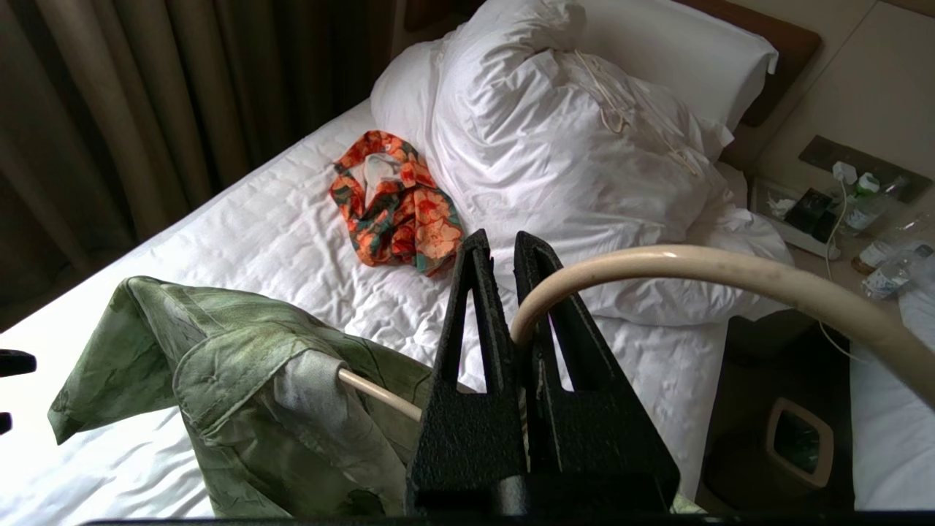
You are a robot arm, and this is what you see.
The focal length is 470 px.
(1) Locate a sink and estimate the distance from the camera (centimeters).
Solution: no sink in this image
(2) Give a pixel on any pillows, and its distance along the optical axis in centimeters.
Solution: (672, 54), 122 cm
(3) What's the minimum gripper opening that fits around the orange patterned garment? A rough figure will do.
Solution: 23 cm
